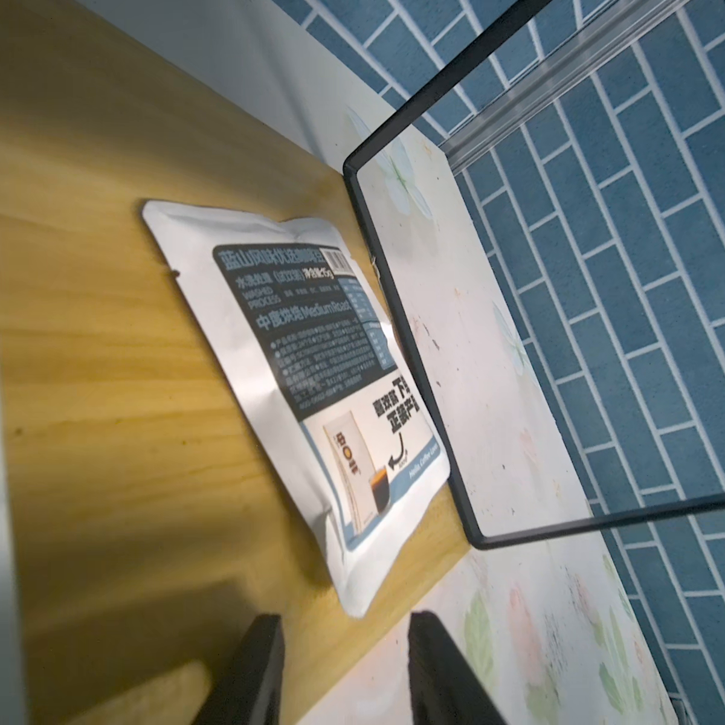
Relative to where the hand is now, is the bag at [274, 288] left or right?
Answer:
left
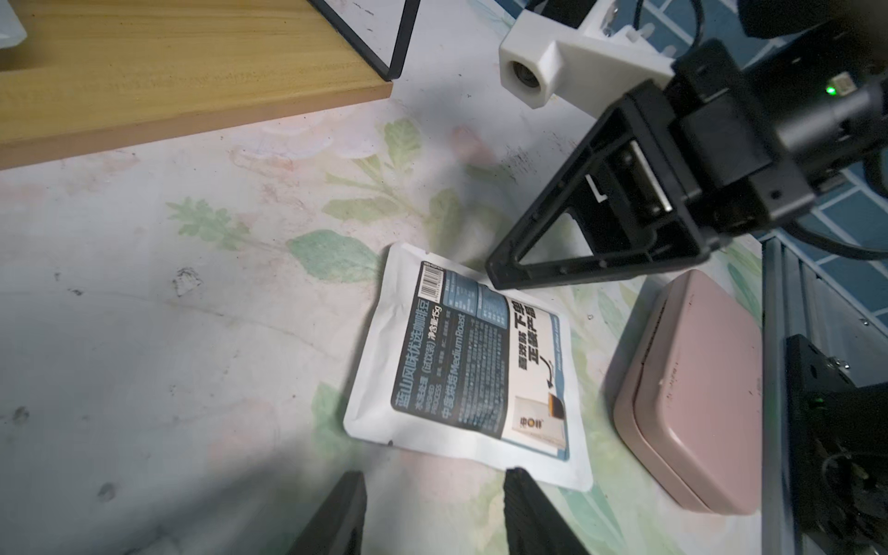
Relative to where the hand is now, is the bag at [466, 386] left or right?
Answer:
right
